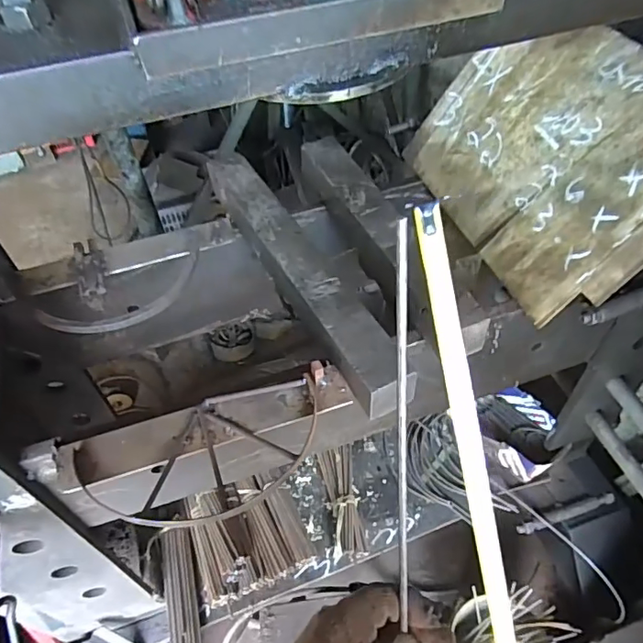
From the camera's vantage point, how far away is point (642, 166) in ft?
1.69

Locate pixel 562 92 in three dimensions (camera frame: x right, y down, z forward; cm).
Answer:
(26.9, -25.3, 60.5)

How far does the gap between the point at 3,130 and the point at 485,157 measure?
520mm

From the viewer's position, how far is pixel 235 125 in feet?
4.09

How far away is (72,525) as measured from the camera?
58.0 centimetres

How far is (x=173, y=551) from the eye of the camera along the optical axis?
935 millimetres

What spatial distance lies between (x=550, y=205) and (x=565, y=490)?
2.114 feet

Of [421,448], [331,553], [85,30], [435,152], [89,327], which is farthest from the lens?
[421,448]

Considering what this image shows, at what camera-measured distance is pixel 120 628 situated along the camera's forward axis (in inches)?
38.11

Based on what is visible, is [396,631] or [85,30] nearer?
[396,631]

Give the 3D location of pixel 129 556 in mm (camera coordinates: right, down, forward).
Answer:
(-327, 402, 875)

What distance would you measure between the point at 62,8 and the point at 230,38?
0.457ft

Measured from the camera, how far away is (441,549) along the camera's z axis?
116.9 cm

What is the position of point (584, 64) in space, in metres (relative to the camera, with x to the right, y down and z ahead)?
(0.288, -0.278, 0.595)

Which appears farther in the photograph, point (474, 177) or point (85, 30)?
point (474, 177)

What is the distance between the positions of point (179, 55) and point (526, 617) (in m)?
1.15

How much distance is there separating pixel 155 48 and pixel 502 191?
1.430ft

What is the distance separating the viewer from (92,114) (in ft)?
1.20

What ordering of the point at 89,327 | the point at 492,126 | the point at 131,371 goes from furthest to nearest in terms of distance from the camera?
the point at 131,371 → the point at 492,126 → the point at 89,327

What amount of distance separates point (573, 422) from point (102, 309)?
2.414 ft

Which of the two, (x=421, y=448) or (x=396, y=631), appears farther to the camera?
(x=421, y=448)

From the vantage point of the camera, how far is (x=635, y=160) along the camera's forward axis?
519 mm

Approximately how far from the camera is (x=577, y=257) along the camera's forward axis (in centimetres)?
54.1
